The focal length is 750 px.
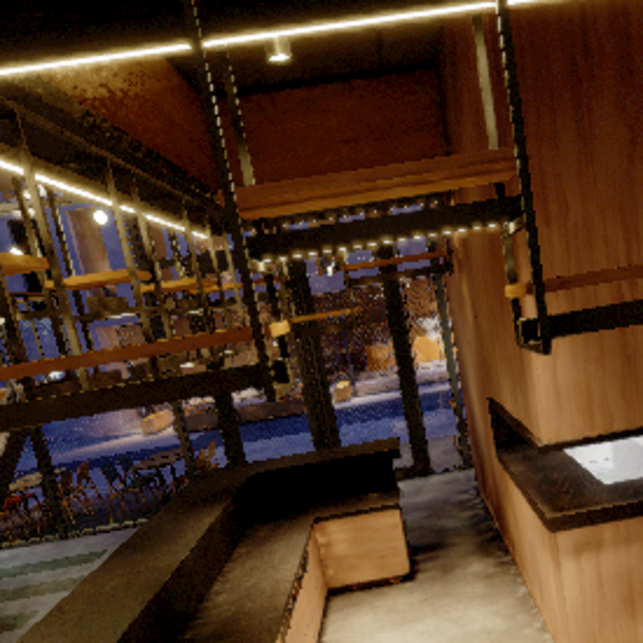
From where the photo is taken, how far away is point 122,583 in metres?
4.67

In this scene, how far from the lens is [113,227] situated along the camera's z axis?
2865 cm

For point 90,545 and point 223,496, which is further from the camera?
point 90,545

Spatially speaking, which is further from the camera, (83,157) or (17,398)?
(17,398)

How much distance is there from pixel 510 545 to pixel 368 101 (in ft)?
14.1

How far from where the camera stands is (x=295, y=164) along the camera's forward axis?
7308 mm

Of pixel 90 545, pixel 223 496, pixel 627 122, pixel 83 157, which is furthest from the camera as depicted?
pixel 90 545

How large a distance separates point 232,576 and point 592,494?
9.09 feet

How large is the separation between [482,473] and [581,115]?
17.2ft

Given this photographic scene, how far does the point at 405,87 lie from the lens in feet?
23.6

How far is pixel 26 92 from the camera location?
11.0 feet

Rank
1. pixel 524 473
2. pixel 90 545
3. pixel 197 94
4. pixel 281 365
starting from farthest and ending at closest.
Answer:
pixel 90 545 > pixel 197 94 > pixel 524 473 > pixel 281 365

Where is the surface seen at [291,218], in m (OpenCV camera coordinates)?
(-0.22, -0.91, 7.59)

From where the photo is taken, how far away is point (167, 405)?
104ft

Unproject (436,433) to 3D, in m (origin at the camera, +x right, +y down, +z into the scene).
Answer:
(2.59, 2.52, 16.40)

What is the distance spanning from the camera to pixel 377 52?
674 cm

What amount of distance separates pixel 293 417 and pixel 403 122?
17.3 m

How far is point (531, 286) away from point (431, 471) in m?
8.96

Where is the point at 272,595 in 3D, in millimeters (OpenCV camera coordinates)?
(-331, 1875, 5010)

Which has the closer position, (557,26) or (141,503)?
(557,26)

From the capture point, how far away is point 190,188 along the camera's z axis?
5842 mm

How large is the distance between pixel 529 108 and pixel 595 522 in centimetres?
239

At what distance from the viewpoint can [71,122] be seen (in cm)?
385
